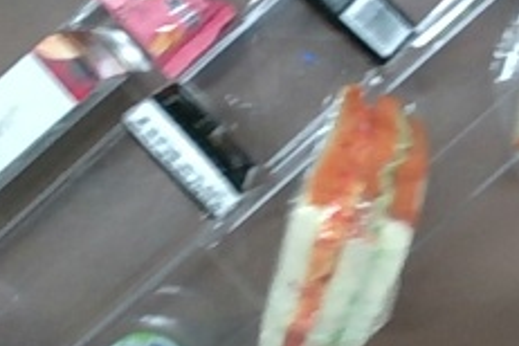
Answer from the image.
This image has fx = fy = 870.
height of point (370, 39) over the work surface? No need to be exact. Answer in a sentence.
It's 143 mm up.
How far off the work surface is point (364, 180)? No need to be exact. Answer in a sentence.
Its height is 228 mm.
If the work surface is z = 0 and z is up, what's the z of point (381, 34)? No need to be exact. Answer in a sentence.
Its height is 142 mm.
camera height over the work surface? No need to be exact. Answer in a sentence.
It's 600 mm up.
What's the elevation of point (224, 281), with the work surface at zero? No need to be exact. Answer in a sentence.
Its height is 0 mm.
